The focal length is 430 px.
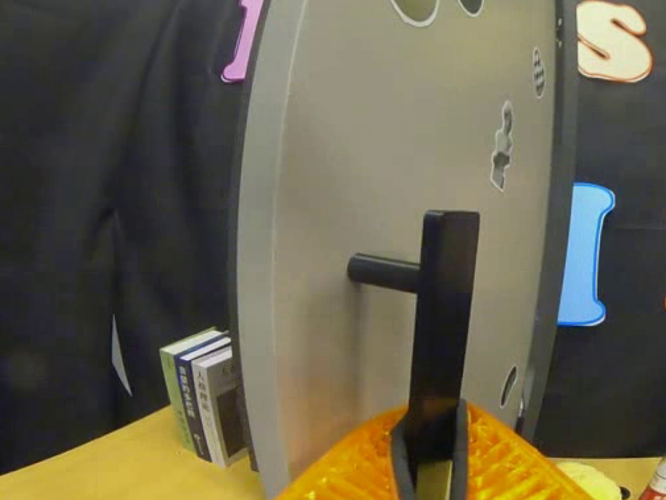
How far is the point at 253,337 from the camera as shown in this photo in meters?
0.119

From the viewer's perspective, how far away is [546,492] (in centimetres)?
8.0

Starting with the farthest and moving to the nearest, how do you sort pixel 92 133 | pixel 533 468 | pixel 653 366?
1. pixel 92 133
2. pixel 653 366
3. pixel 533 468

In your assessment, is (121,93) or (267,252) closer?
(267,252)

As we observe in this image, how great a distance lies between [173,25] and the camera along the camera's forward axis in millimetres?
1010

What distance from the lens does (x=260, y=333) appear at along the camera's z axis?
0.118 metres

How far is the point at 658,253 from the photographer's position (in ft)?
2.283

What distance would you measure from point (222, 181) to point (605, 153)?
0.825 meters

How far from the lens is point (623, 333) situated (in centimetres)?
73.7

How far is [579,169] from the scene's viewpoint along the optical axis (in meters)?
0.768

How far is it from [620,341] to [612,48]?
2.483 feet

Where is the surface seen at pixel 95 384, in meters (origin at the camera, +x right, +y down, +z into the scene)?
(-0.638, 0.385, 0.944)

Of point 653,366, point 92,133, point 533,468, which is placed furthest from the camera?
point 92,133

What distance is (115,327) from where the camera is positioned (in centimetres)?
102.3

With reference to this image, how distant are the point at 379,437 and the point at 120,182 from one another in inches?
43.64

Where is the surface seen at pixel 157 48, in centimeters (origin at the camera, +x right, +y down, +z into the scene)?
(-53.1, -61.5, 101.5)

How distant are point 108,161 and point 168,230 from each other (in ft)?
0.897

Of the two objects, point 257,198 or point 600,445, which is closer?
point 257,198

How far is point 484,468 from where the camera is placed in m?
0.096

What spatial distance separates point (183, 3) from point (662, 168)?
1.340 meters

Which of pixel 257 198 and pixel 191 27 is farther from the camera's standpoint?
pixel 191 27

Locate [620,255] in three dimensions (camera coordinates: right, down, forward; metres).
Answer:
(0.576, 0.017, 0.736)

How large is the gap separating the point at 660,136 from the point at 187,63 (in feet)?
3.745
